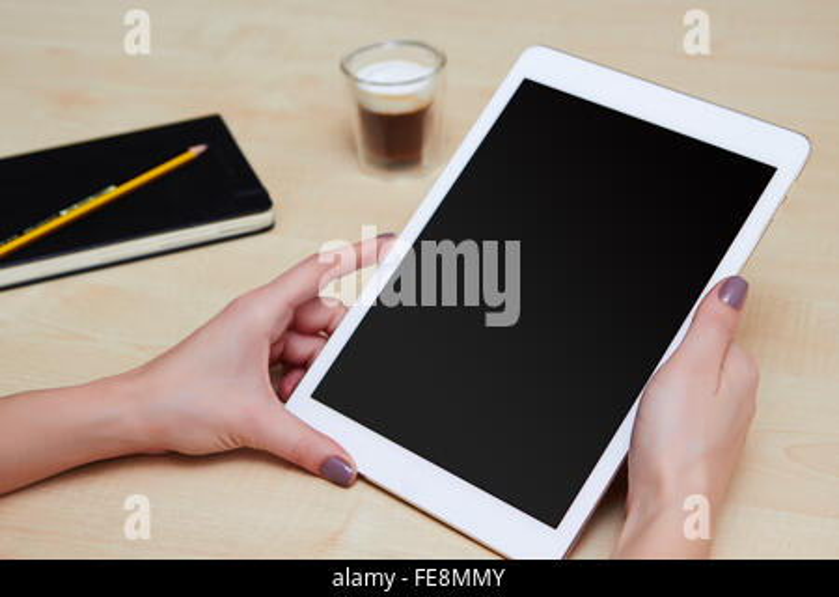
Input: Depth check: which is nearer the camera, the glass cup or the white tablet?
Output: The white tablet
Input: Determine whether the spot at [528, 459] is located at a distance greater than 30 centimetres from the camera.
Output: Yep
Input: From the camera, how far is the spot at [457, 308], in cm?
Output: 64.8 centimetres
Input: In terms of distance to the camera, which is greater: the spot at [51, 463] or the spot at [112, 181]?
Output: The spot at [112, 181]
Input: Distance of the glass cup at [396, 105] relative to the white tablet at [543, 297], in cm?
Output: 17.2 centimetres
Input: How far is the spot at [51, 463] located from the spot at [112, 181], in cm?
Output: 19.0 centimetres
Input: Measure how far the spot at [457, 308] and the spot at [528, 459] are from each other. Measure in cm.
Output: 8.5 centimetres
